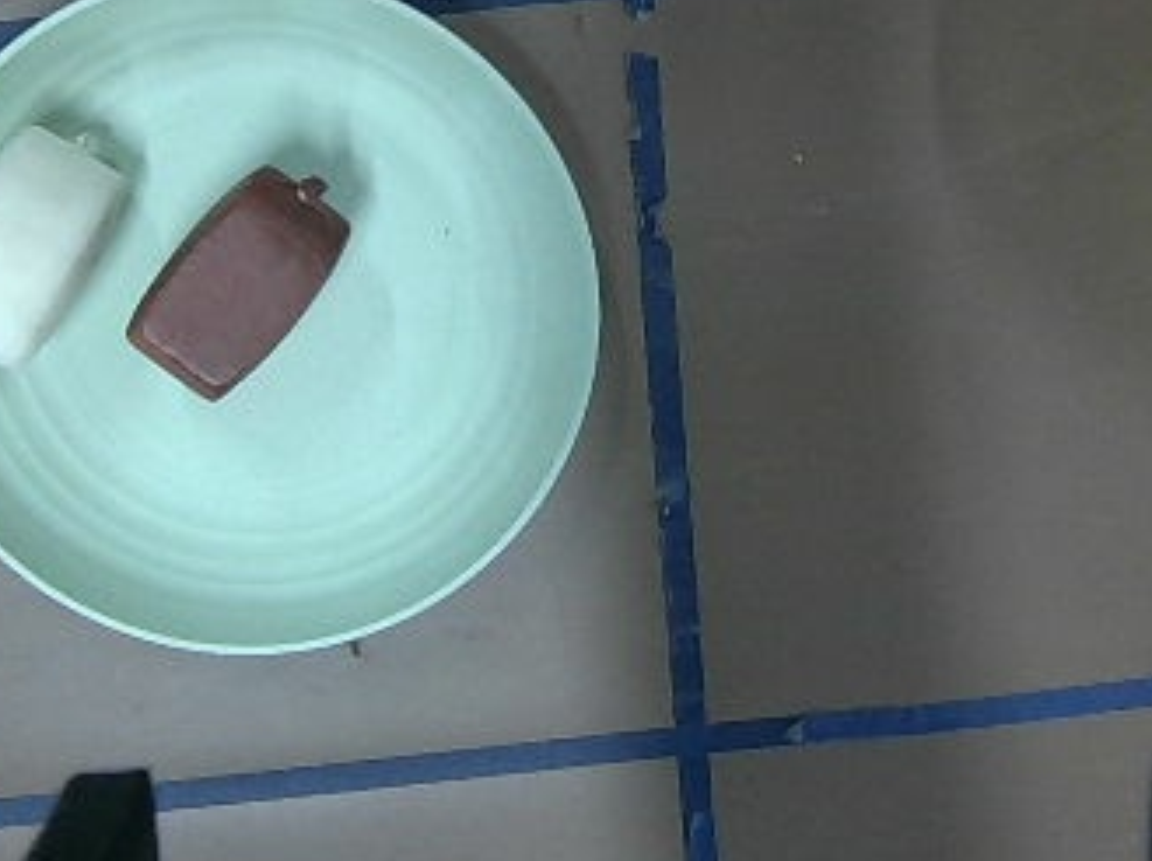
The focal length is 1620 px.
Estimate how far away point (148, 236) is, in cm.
47.8
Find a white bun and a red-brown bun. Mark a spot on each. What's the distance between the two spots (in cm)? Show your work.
White bun: pixel (19, 250), depth ≈ 43.9 cm
Red-brown bun: pixel (239, 285), depth ≈ 43.8 cm
Gap in the image plane ≈ 6.0 cm
Depth gap = 43.9 - 43.8 = 0.1 cm
Straight-line distance = √(gap in the image plane² + depth gap²) = √(6.0² + 0.1²) = 6.0 cm
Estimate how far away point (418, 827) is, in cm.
51.8
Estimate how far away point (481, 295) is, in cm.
48.2
